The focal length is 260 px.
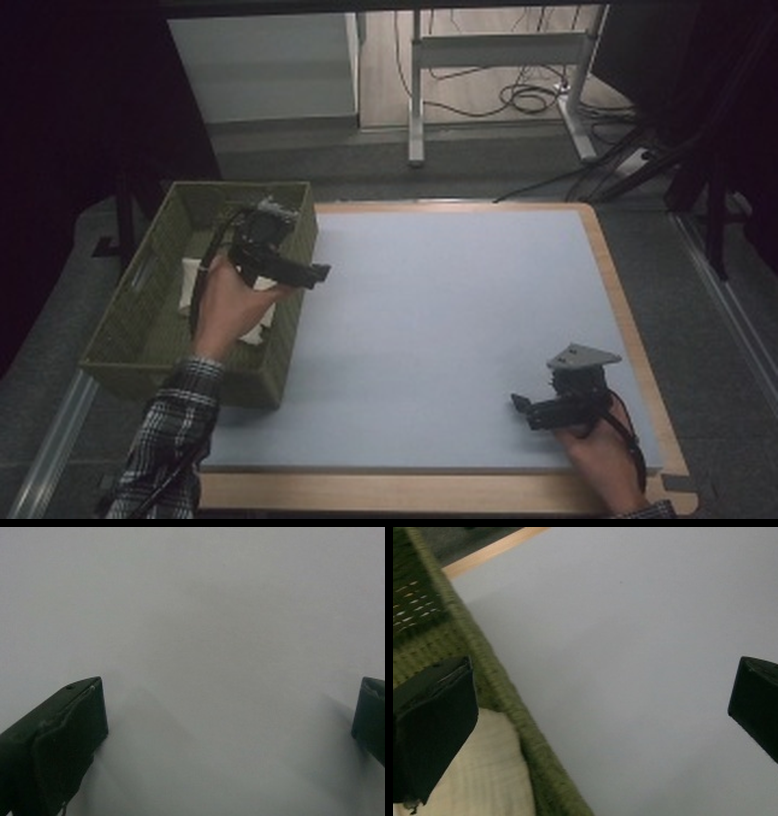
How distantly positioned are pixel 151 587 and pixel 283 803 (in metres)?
0.12

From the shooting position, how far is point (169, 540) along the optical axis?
0.500ft

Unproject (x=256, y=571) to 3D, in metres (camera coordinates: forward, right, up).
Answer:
(0.138, 0.035, 0.053)

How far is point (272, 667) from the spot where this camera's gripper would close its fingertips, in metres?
0.03

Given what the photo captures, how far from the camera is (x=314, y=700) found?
115 millimetres

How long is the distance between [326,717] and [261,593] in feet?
0.23

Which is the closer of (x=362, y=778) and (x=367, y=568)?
(x=362, y=778)

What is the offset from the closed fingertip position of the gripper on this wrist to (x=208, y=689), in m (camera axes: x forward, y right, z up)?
(0.007, -0.007, -0.002)

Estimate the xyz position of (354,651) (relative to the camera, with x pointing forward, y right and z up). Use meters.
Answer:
(0.121, 0.078, 0.010)

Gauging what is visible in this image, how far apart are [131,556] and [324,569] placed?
107 millimetres

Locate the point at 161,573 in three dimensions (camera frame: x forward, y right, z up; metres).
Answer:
(0.141, -0.016, 0.053)

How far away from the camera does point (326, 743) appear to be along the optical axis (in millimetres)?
108

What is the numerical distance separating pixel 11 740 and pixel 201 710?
0.07 metres

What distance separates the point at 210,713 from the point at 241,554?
0.301 feet

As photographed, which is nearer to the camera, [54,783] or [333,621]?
[54,783]

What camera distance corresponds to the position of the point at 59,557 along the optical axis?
15.0 centimetres

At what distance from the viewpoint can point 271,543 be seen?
14.8 centimetres

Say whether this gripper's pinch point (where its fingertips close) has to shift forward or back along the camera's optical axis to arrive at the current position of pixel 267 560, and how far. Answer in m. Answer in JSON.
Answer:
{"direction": "forward", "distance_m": 0.030}

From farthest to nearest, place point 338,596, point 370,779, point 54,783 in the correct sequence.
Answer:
point 338,596 → point 370,779 → point 54,783

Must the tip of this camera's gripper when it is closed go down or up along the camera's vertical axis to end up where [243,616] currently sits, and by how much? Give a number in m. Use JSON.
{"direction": "up", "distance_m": 0.034}

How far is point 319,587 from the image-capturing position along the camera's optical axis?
135 mm

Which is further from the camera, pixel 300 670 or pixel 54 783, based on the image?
pixel 300 670

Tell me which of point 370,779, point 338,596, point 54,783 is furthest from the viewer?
point 338,596

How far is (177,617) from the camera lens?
0.13m

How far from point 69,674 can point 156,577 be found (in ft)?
0.22

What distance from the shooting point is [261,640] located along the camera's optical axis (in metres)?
0.13

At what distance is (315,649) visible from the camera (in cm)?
12.2
